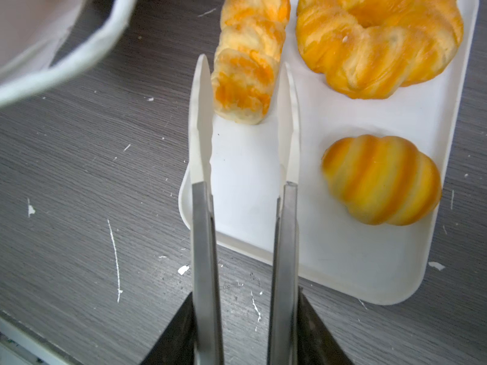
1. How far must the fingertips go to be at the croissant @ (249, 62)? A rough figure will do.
0.16 m
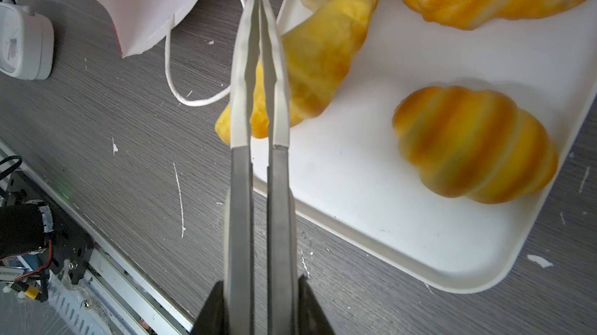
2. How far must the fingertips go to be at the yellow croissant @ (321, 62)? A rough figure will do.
0.13 m
